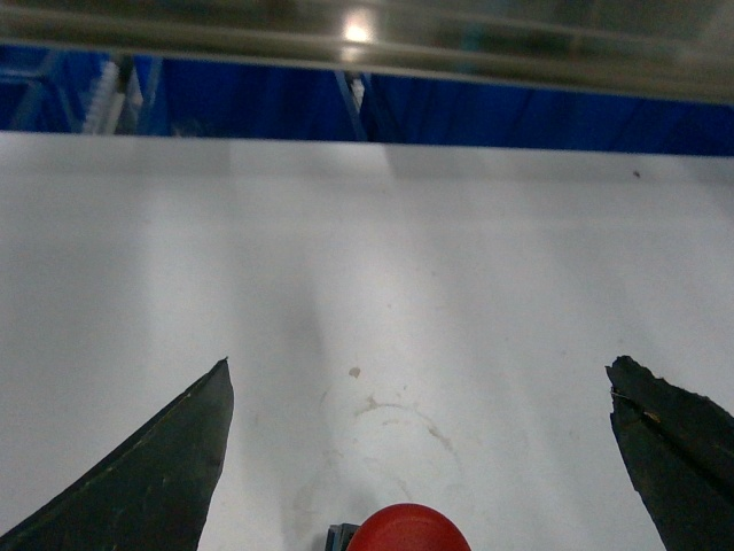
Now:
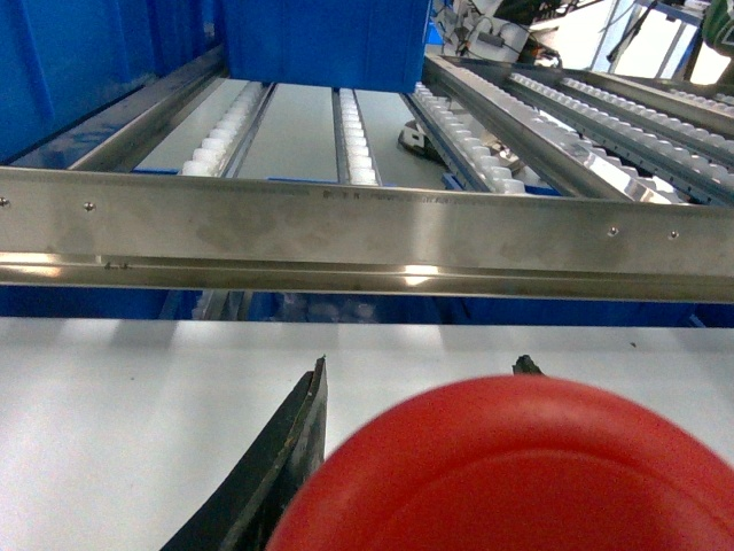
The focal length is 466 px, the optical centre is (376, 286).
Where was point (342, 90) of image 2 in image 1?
out of view
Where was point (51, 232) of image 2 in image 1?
out of view
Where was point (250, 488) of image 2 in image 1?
on the gripper
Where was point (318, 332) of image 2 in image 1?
[197, 151]
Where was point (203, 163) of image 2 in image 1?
out of view
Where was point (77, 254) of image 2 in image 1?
out of view
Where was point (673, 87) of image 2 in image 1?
out of view
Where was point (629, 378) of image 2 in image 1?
[634, 215]
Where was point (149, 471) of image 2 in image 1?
out of view
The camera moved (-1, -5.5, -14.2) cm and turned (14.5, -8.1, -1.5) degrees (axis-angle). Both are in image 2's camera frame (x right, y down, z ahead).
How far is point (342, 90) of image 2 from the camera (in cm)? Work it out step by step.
In image 1: out of view, so can't triangulate
Estimated depth ≈ 75.8 cm
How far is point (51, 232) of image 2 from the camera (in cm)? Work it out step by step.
In image 1: out of view, so can't triangulate
Estimated depth ≈ 32.8 cm
